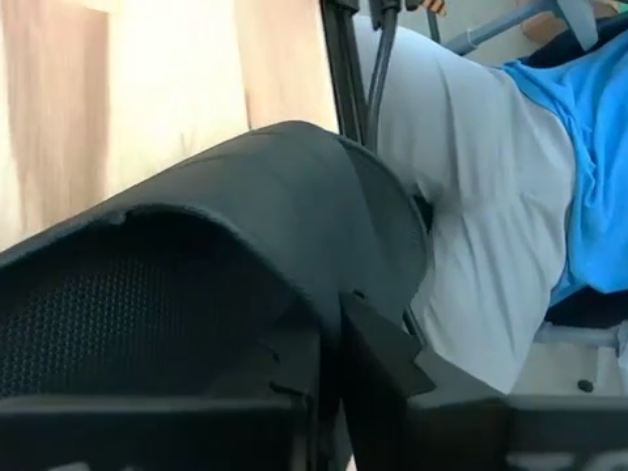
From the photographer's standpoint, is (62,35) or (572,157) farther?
(572,157)

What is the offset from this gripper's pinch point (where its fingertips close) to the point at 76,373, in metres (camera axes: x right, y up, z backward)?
(-0.070, -0.017, -0.002)

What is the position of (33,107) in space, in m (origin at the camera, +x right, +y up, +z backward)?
(-0.091, 0.041, -0.133)

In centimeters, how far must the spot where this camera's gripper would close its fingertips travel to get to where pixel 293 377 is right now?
4.7

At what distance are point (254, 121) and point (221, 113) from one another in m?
0.016

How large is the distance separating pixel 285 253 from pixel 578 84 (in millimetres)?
615

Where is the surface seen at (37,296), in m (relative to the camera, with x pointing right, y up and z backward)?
(-0.074, -0.016, -0.109)

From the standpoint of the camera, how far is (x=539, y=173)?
0.542 metres

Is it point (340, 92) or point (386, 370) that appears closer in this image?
point (386, 370)

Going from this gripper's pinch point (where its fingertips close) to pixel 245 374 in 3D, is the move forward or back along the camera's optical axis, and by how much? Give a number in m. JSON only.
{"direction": "back", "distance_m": 0.046}

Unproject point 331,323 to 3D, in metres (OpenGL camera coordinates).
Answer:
(0.004, -0.019, -0.090)

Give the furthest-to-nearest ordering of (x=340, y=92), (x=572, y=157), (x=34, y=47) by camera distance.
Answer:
(x=572, y=157) → (x=340, y=92) → (x=34, y=47)

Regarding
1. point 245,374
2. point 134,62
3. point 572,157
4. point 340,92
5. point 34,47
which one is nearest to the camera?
point 245,374

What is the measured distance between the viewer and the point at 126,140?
0.496 feet

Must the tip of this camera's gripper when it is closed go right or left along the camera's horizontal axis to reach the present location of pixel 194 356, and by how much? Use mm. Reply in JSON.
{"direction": "left", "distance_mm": 42}

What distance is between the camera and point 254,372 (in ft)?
0.210

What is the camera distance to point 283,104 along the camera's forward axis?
0.202 m

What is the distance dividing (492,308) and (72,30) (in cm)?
52.7

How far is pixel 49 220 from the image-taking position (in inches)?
5.16

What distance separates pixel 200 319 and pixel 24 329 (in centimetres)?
4.7

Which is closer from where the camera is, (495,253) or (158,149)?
(158,149)

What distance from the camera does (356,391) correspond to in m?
0.080

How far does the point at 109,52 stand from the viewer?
0.152 meters

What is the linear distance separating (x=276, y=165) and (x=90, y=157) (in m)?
0.074

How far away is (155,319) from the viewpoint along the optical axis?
4.96 inches

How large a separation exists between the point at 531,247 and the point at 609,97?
0.207m

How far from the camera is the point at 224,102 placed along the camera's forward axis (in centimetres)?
18.1
